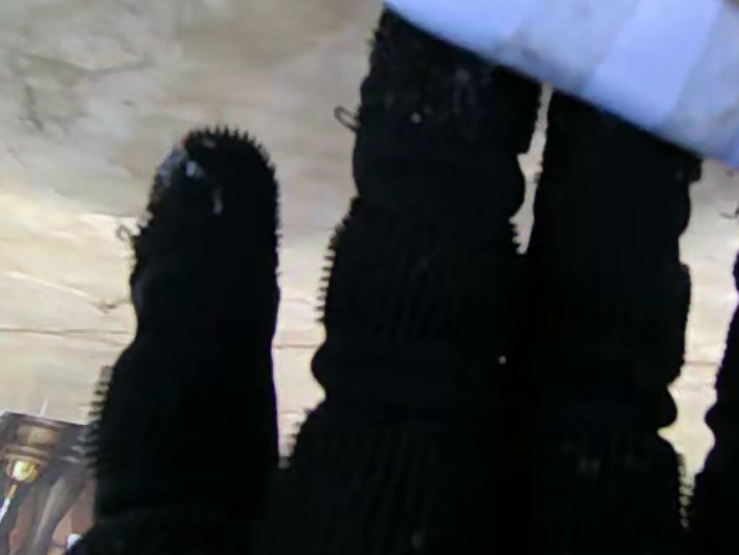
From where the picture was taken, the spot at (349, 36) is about 4.4 inches away.
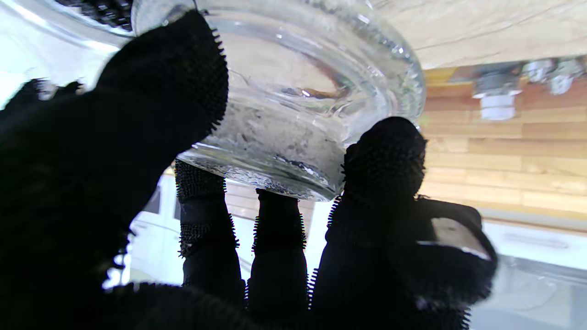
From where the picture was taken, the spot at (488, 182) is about 15.8 inches away.
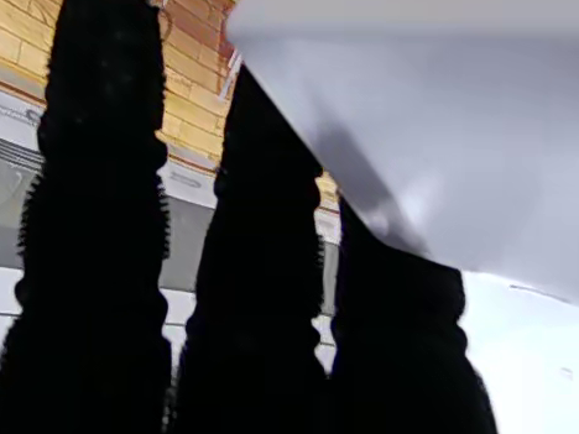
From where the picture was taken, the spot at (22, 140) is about 25.3 inches away.
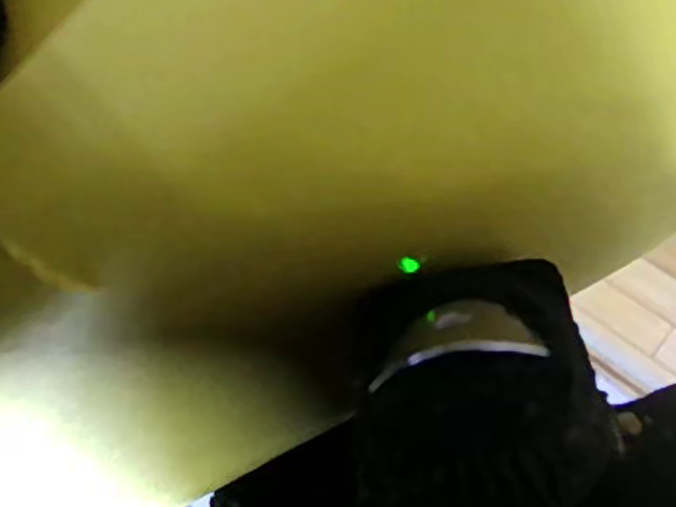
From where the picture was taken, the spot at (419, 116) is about 3.1 inches away.
